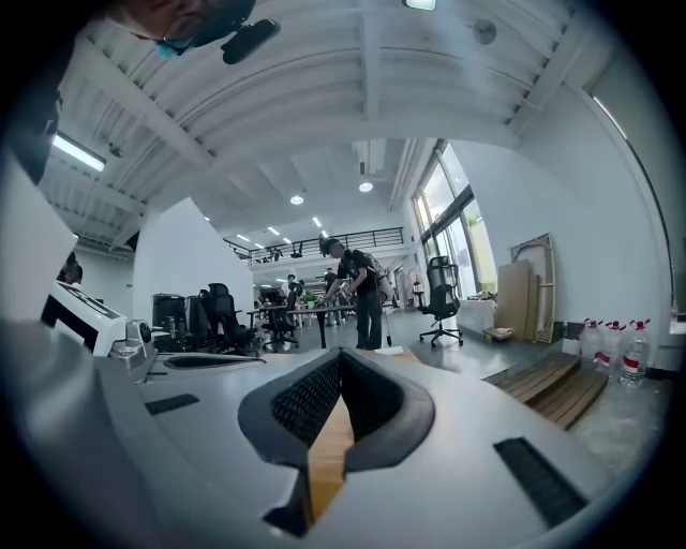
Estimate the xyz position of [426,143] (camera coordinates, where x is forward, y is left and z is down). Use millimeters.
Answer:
(3230, -2118, -3265)

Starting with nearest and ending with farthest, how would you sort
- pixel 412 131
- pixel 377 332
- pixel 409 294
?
pixel 412 131 < pixel 377 332 < pixel 409 294

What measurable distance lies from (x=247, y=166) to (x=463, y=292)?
468.5cm

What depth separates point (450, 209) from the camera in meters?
3.28

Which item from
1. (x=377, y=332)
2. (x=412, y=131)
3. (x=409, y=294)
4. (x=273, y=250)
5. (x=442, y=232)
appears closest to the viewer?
(x=412, y=131)

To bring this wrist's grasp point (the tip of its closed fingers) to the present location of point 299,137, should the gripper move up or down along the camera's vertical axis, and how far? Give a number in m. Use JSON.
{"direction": "up", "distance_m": 1.339}

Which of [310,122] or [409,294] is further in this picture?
[409,294]

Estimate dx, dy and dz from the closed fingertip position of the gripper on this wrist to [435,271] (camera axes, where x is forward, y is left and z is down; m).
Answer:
(1.852, -1.225, -0.036)

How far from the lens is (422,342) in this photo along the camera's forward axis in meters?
2.07

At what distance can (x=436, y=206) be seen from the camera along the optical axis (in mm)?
4088

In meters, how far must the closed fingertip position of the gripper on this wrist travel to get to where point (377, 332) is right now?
2.05

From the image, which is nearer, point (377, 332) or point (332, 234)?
point (377, 332)

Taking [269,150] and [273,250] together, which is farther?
[273,250]

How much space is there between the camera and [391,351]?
864mm

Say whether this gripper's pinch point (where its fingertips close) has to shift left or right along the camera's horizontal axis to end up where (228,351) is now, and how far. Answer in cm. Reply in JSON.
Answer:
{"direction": "left", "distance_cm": 173.0}

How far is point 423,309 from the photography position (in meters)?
2.10

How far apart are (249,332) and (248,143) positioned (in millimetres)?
2357

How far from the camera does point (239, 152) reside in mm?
1324

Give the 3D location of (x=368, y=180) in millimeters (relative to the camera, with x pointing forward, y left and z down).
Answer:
(5431, -910, -3292)

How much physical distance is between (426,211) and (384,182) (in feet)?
6.86

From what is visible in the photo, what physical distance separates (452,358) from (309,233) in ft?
21.57

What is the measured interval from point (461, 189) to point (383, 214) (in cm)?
382.4

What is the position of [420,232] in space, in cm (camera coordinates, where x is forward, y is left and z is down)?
(524.5, -270.2, -134.2)

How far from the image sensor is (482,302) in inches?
73.03

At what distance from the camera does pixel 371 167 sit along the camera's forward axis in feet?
15.87

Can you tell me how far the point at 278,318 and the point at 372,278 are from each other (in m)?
1.77

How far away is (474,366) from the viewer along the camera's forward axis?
1.15 metres
